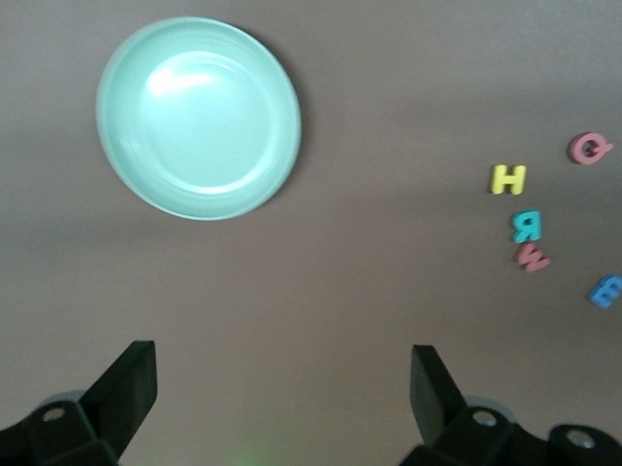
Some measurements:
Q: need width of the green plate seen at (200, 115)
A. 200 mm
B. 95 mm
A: A
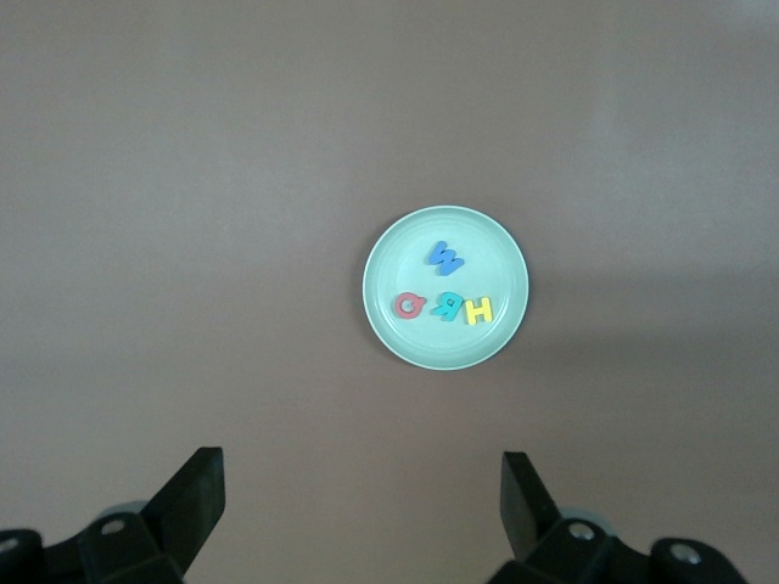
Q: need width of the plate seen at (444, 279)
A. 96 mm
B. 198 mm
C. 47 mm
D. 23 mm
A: B
